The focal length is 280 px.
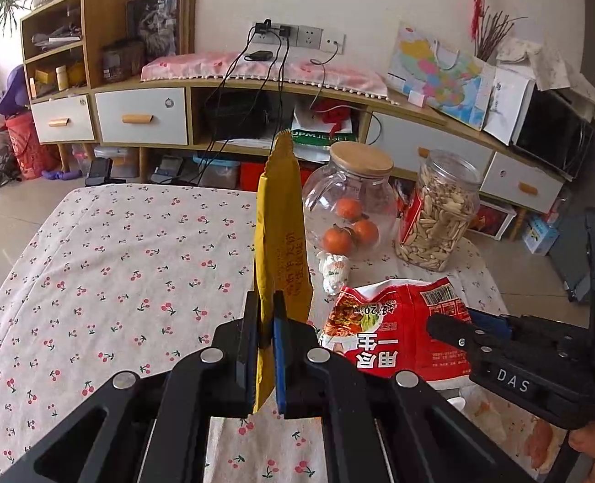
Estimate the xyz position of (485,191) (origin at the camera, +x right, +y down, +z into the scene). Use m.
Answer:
(0.718, -0.179, 0.885)

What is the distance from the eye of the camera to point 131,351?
0.234 meters

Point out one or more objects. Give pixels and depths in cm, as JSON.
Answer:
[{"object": "yellow snack wrapper", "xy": [281, 231], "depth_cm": 11.7}, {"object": "cherry-print tablecloth", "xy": [111, 277], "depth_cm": 29.2}]

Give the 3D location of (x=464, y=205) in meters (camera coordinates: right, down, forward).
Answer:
(0.217, -0.043, 0.317)

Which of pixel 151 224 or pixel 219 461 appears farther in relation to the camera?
pixel 151 224

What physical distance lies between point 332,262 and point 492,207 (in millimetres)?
1011

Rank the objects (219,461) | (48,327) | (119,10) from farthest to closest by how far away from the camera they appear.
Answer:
(119,10)
(48,327)
(219,461)

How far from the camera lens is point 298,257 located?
132mm

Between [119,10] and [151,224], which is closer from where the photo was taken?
[151,224]

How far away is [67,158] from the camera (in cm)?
92.0

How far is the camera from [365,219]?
14.26 inches

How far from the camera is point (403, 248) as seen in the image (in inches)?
15.24

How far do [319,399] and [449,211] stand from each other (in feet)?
1.079

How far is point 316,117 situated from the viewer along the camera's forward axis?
2.736ft

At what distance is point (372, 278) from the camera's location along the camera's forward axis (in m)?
0.362

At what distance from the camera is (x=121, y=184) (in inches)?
16.95

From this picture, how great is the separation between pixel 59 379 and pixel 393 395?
30.7 cm

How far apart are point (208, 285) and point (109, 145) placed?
0.889 metres
